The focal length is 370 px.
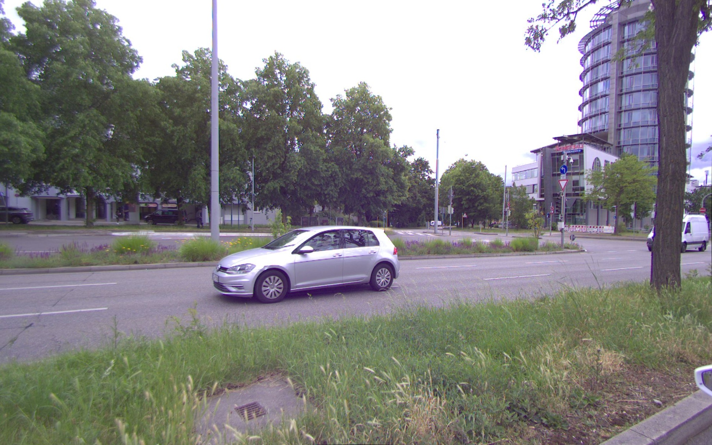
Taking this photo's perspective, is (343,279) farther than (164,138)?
No

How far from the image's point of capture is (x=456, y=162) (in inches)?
2760

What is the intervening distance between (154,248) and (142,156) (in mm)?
20630

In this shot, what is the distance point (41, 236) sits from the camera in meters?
19.0

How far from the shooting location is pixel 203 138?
3002 centimetres

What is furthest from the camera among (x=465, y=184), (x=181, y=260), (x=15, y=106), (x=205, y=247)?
(x=465, y=184)

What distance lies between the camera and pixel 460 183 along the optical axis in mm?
62191

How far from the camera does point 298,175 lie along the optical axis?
106ft

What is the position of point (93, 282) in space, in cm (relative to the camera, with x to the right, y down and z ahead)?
(-619, 128, 852)

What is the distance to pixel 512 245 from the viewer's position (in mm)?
21284

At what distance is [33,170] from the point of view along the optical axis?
81.4 ft

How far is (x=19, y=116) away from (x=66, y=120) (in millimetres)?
2481

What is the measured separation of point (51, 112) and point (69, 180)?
4.29 metres

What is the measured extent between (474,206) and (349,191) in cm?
3329

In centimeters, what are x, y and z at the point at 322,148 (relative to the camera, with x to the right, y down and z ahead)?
(-315, -627, 3130)

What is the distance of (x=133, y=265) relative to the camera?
38.0 feet

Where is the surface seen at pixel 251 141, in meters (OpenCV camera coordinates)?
(-9.44, -7.08, 32.08)

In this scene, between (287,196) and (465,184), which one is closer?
(287,196)

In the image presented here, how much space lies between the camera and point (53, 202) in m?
49.2

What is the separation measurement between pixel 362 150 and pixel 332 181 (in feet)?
12.9

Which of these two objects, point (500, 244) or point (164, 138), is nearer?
point (500, 244)

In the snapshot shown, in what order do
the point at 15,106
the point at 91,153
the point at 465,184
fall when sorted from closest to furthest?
1. the point at 15,106
2. the point at 91,153
3. the point at 465,184

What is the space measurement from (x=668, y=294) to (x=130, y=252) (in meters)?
13.7
